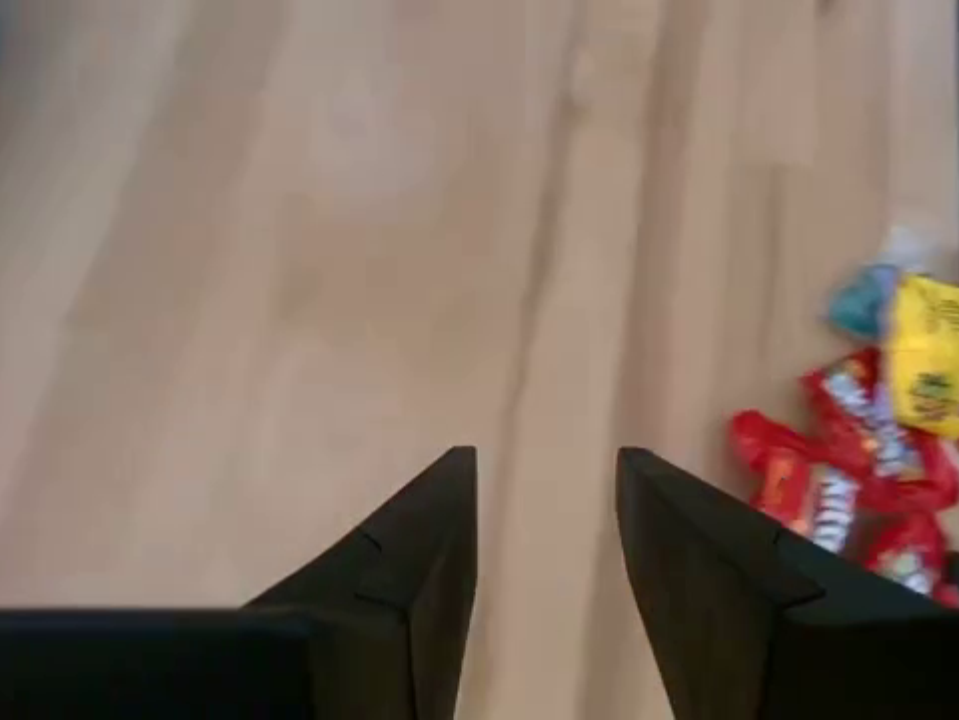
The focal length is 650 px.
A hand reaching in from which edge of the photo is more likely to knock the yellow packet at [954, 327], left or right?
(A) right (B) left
(A)
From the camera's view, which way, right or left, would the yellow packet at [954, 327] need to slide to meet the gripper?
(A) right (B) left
(B)
